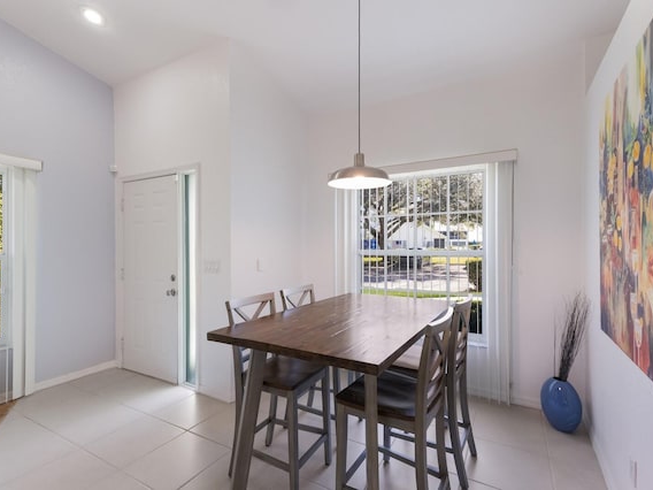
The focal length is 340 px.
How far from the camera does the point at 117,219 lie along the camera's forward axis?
3.77 metres

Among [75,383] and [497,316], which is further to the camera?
[75,383]

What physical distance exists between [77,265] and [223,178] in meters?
1.92

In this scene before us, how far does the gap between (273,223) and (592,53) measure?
295cm

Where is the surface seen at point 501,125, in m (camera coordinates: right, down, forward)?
(1.50, -1.01, 2.81)

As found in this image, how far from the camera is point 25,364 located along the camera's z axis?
3154 millimetres

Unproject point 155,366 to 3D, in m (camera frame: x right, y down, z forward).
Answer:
(-1.72, 1.23, 3.45)

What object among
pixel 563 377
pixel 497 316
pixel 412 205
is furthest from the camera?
pixel 412 205

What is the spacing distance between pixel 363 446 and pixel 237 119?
9.12ft

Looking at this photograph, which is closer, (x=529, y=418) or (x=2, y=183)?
(x=529, y=418)

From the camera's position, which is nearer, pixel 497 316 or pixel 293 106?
pixel 497 316

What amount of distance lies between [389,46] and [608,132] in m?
1.75

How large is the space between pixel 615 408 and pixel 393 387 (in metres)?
1.19

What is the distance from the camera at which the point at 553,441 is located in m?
2.23

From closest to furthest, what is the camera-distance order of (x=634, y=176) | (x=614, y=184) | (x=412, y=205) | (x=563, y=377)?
1. (x=634, y=176)
2. (x=614, y=184)
3. (x=563, y=377)
4. (x=412, y=205)

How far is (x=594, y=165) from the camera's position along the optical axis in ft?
6.96

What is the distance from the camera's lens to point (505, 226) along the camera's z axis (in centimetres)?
275

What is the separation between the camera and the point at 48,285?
331 cm

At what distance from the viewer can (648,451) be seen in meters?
1.31

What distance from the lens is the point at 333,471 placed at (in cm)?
200

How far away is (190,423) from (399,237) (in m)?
2.44

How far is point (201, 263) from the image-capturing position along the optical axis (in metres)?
3.07

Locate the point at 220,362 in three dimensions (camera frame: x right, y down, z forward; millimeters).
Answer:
(-929, 1035, 2975)
